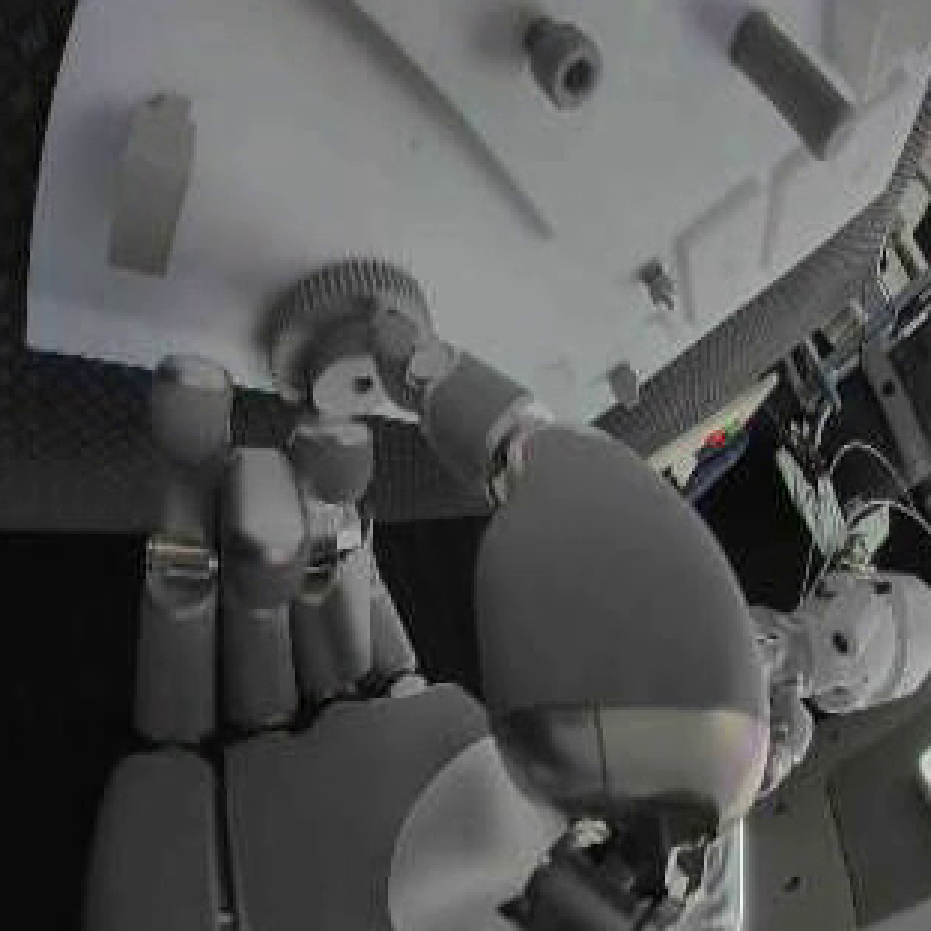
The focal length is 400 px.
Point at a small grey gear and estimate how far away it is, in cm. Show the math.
Pixel: (347, 293)
Edge pixels: (270, 359), (412, 277)
Apparent span = √((412 - 270)² + (359 - 277)²) = 164 px
True span ≈ 5.2 cm
Depth = focal length · true span / apparent span = 400 · 5.2 / 164 = 12.7 cm
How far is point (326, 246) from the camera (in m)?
0.111
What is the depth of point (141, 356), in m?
0.114
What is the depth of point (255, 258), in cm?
10.4
